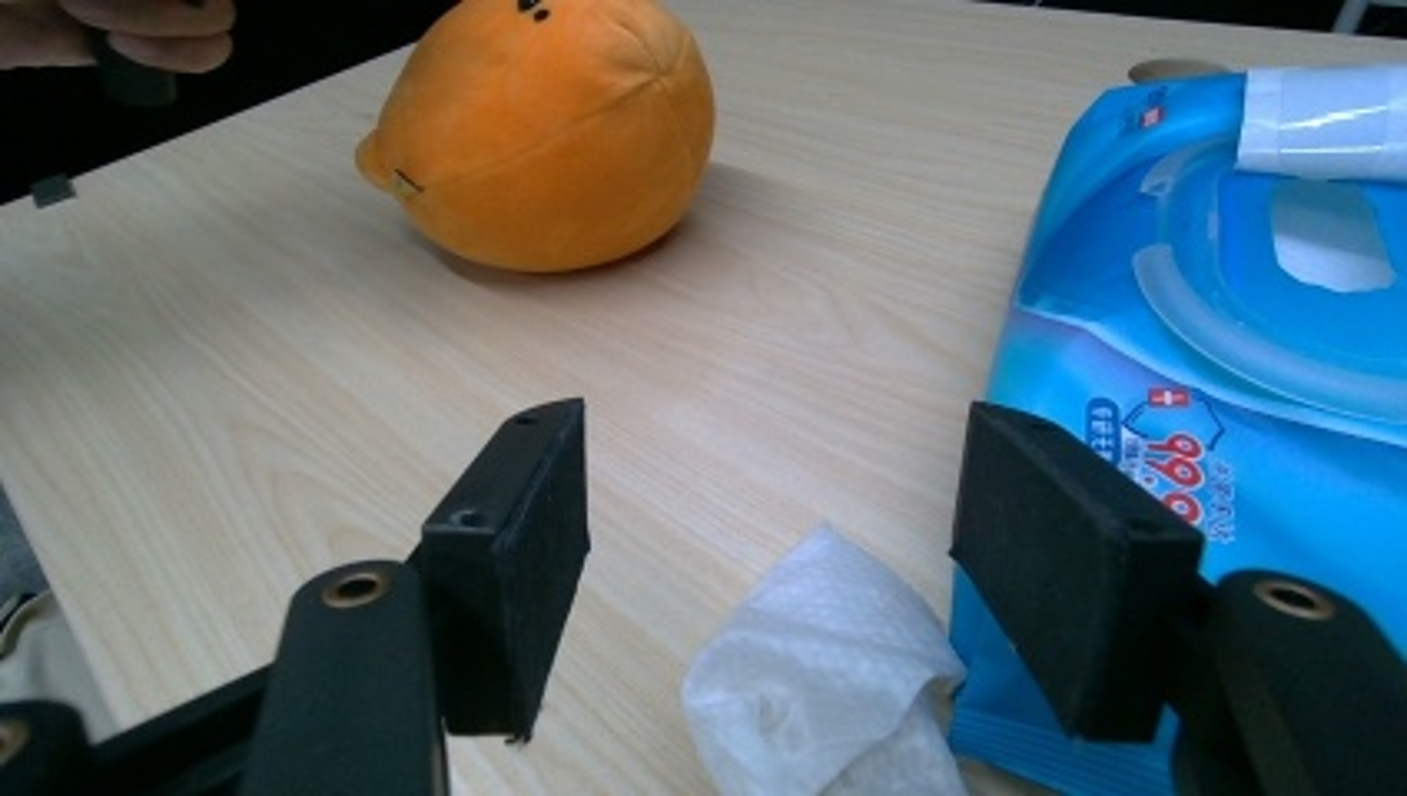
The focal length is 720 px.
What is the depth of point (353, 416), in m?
0.267
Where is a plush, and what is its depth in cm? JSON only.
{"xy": [535, 147], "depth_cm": 25.7}
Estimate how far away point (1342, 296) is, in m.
0.143
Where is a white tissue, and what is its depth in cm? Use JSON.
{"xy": [824, 671], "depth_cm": 14.2}
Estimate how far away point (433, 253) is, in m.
0.348
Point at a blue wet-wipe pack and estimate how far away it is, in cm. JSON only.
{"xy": [1202, 336], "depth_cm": 14.3}
